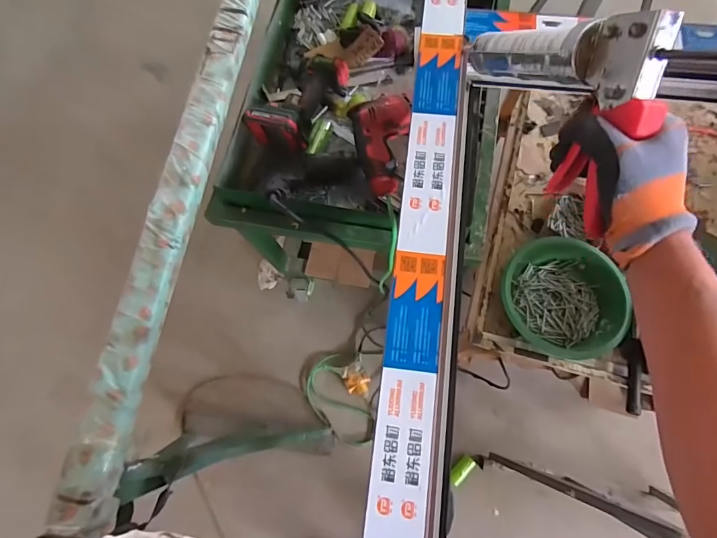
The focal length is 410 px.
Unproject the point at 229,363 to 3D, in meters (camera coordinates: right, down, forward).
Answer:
(-0.453, 0.326, 1.495)

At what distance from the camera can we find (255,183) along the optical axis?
81.8 centimetres

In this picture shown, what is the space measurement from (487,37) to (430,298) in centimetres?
34.1

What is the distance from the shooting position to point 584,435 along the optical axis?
3.760 ft

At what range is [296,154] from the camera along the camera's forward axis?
0.78 meters

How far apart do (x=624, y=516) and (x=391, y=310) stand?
734 millimetres

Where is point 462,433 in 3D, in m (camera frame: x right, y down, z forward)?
(0.320, 0.501, 1.295)

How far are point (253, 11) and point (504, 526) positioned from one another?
4.875ft

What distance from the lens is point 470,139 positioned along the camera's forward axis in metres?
0.66

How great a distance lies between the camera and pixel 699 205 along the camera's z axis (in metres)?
0.87

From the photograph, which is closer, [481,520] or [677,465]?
[677,465]

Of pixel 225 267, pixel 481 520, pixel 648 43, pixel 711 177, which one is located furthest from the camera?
pixel 225 267

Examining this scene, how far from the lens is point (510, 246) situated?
0.85 metres

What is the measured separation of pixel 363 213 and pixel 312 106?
261 mm

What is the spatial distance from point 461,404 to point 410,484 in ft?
2.87

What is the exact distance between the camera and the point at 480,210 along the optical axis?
0.76m

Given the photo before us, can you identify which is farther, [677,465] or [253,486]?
[253,486]

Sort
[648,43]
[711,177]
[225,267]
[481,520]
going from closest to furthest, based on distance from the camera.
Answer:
1. [648,43]
2. [711,177]
3. [481,520]
4. [225,267]

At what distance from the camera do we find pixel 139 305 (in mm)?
632

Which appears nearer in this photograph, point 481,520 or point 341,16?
point 341,16

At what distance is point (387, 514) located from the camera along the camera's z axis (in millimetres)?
478

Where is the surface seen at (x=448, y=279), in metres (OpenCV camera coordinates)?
(0.117, 0.012, 0.536)

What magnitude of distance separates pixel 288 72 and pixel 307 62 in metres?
0.09
